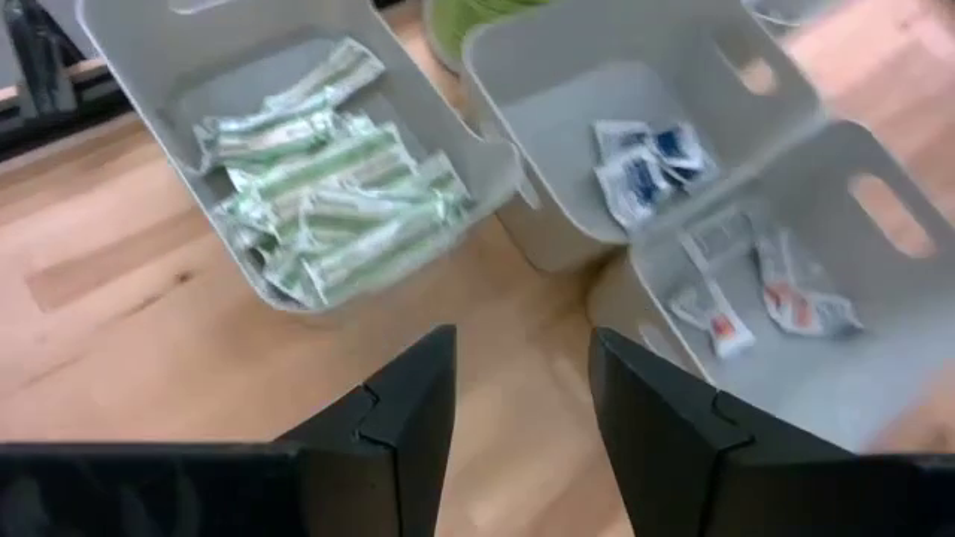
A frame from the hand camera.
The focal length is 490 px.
Prompt: Before grasping, the arm should get the thin packet at pixel (702, 308) into the image centre. Should the camera yaw right or left?
Response: right

Prompt: Sweeping left in the camera image, does the gripper travel away from or toward the thin packet at pixel (702, 308)?
Response: away from

